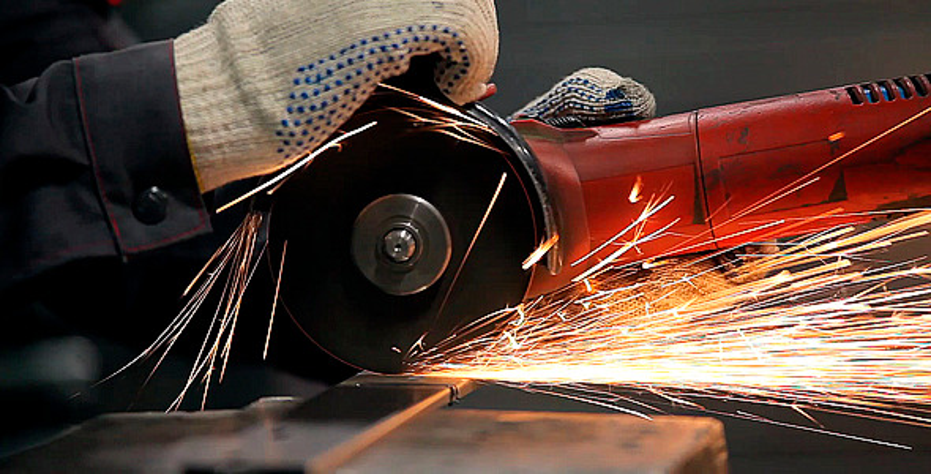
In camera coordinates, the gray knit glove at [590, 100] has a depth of seventy centimetres.
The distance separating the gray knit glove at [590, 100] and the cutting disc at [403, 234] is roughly fifteen centimetres.
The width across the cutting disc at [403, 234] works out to thirteen centimetres.
